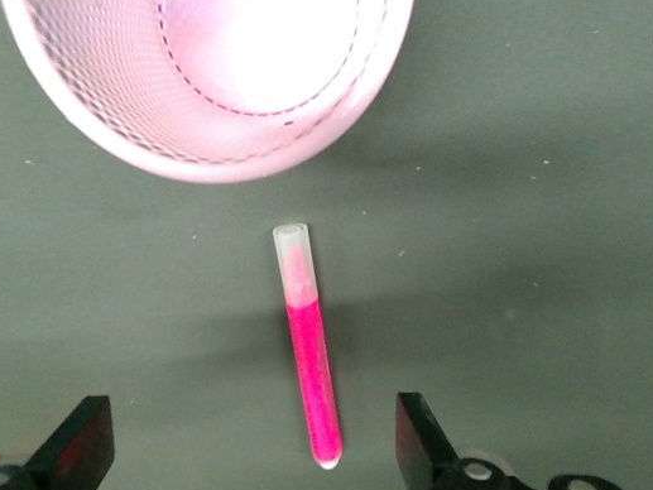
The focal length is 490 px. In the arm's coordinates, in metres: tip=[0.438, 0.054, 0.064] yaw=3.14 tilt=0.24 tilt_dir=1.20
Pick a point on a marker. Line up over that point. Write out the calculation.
Marker: pixel (310, 350)
Where the gripper would land: (279, 319)
Error right in the picture ≈ 0.015 m
Error up in the picture ≈ -0.012 m
Picture right, in the arm's axes = (cos(yaw), sin(yaw)) = (cos(3.14), sin(3.14)) = (-1.000, 0.002)
Picture up, in the arm's axes = (-sin(yaw), cos(yaw)) = (-0.002, -1.000)
Move = error right × picture right + error up × picture up = 0.015 × (-1.000, 0.002) + (-0.012) × (-0.002, -1.000) = (-0.015, 0.012) m
Target = tip + move = (0.438, 0.054) + (-0.015, 0.012) = (0.423, 0.066) m
Distance to move = √((-0.015)² + 0.012²) = 0.019 m
Lined up already (within 0.02 m)? 0.019 < 0.02, so yes
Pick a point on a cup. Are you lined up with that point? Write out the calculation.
Cup: pixel (82, 72)
Where the gripper would land: (279, 319)
Error right in the picture ≈ -0.038 m
Error up in the picture ≈ 0.113 m
Picture right, in the arm's axes = (cos(yaw), sin(yaw)) = (cos(3.14), sin(3.14)) = (-1.000, 0.002)
Picture up, in the arm's axes = (-sin(yaw), cos(yaw)) = (-0.002, -1.000)
Move = error right × picture right + error up × picture up = -0.038 × (-1.000, 0.002) + 0.113 × (-0.002, -1.000) = (0.038, -0.113) m
Target = tip + move = (0.438, 0.054) + (0.038, -0.113) = (0.476, -0.059) m
Distance to move = √(0.038² + (-0.113)²) = 0.119 m
Lined up (within 0.02 m)? 0.119 ≥ 0.02, so no
